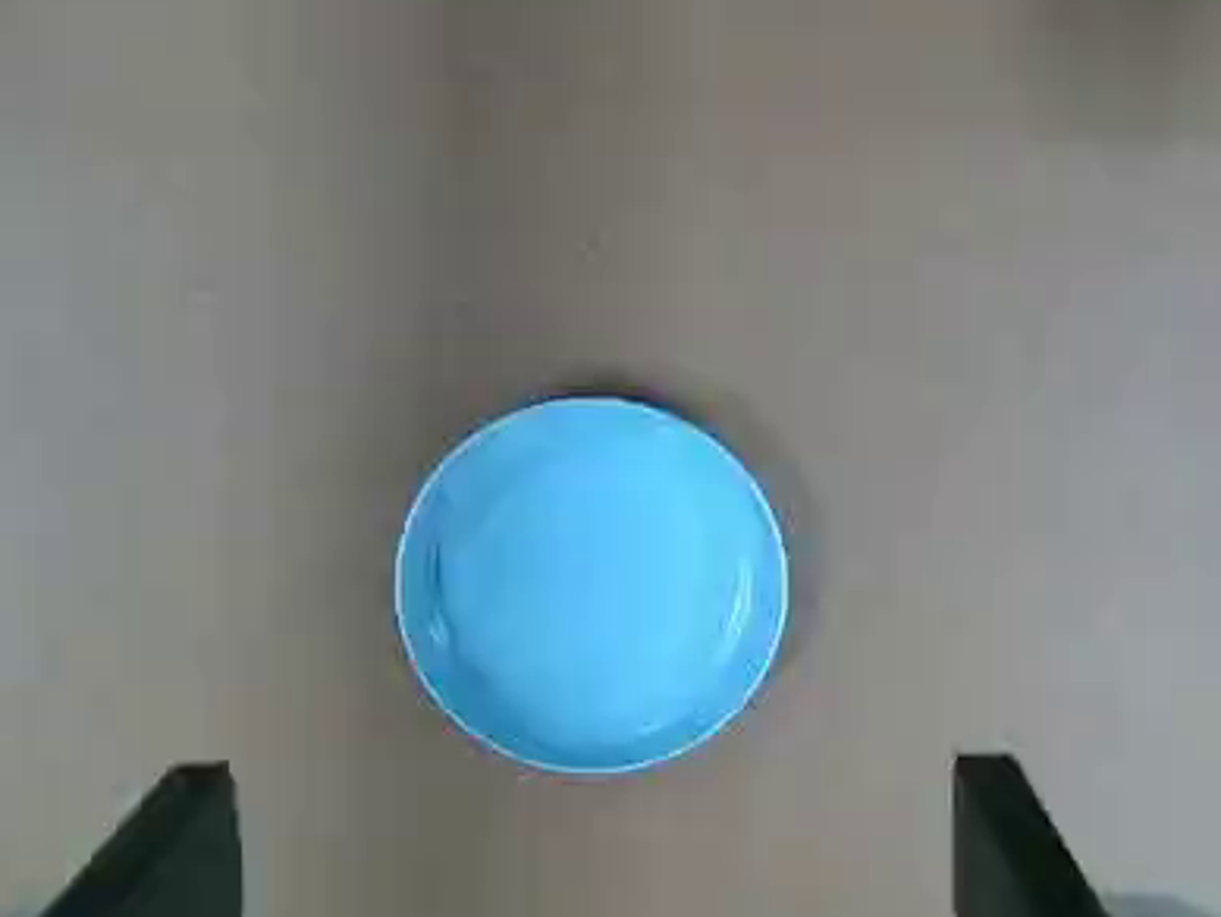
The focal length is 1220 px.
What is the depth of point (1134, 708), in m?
0.653
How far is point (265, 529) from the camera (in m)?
0.631
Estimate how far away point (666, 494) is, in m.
0.628
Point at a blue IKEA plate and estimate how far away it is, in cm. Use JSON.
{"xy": [588, 560], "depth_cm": 63.2}
